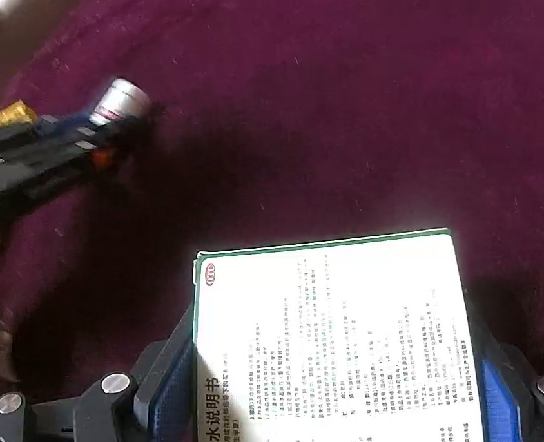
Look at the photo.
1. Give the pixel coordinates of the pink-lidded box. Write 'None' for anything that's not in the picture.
None
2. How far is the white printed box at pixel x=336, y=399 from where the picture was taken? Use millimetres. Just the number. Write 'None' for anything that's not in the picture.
80
